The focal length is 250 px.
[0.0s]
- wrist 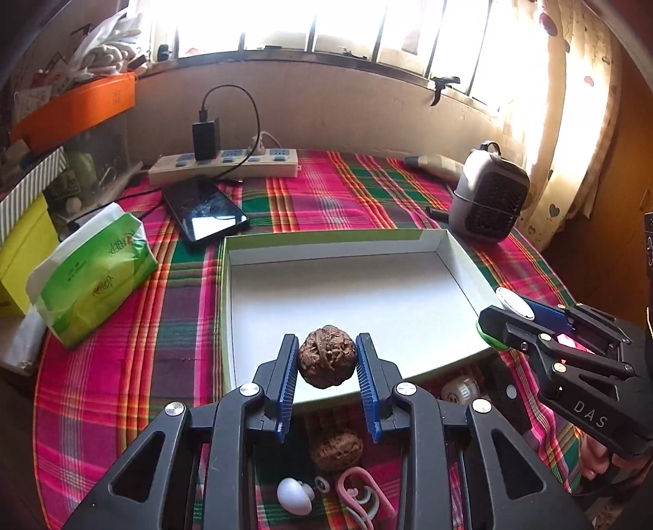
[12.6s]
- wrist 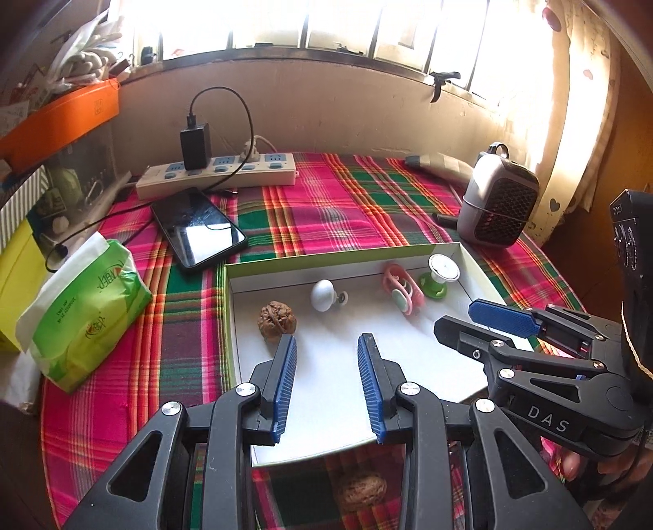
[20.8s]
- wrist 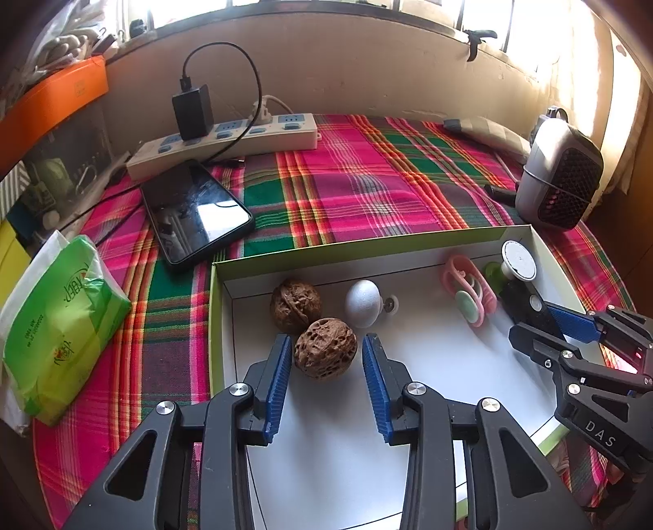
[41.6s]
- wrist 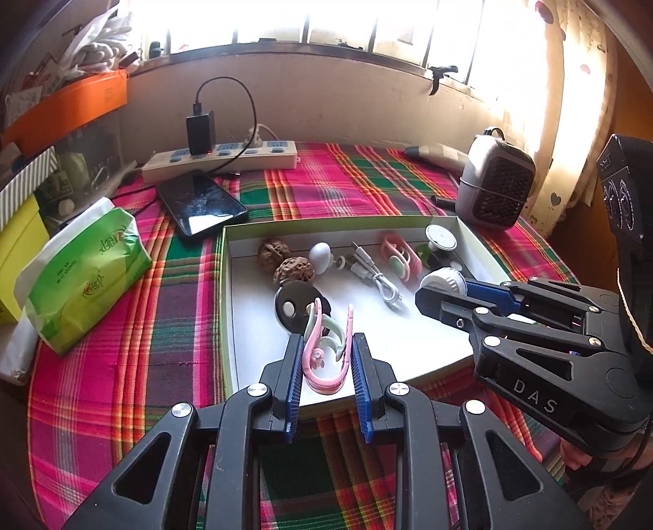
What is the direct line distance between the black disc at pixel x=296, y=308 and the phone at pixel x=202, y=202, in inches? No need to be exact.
Around 7 in.

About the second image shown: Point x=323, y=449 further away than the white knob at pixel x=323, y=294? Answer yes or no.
No.

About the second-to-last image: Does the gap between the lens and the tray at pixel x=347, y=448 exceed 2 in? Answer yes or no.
Yes.

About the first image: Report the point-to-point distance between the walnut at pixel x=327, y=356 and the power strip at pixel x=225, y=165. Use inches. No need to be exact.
Around 14 in.

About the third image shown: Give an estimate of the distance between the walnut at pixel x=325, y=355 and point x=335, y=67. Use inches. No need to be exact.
Just about 17 in.

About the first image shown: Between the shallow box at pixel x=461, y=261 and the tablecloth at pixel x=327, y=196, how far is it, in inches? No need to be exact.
I'd say 8 in.

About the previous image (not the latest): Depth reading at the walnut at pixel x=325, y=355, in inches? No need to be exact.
Looks like 4 in.

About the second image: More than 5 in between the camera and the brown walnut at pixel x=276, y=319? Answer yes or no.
Yes.

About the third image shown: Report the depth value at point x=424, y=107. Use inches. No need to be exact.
About 15 in.

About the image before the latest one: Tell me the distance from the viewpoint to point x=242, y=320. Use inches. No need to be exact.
The camera is 5 in from point x=242, y=320.

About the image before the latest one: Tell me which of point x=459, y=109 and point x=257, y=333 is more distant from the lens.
Point x=459, y=109, by depth.

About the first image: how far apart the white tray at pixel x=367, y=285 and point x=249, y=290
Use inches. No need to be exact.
About 4 in apart.

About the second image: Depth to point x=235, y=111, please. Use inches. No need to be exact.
Approximately 15 in.

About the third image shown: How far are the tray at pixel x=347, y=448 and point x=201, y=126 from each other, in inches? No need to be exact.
Best guess: 13 in.

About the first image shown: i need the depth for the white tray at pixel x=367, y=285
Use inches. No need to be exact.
Maybe 9 in.

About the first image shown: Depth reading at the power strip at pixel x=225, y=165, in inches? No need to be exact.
Maybe 13 in.

